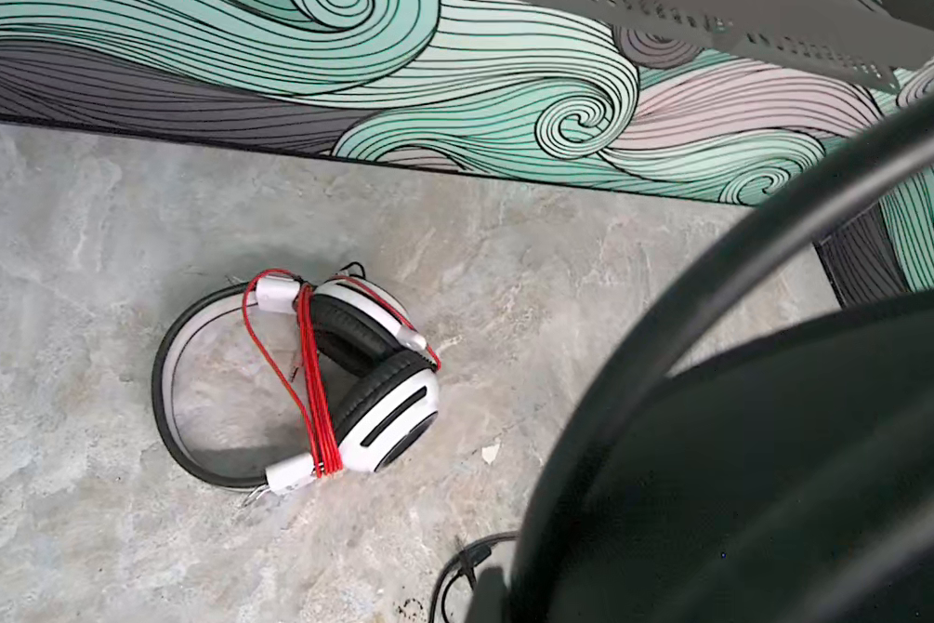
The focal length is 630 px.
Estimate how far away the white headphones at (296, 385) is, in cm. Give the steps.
True span ≈ 16.1 cm
Edges: (268, 272), (319, 474)
Span in pixels = √((319 − 268)² + (474 − 272)²) = 208 px
Distance from the camera = focal length × true span ÷ span in pixels = 630 × 16.1 ÷ 208 = 48.8 cm
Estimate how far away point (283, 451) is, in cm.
52.8
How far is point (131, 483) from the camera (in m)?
0.476
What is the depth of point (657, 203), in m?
0.856
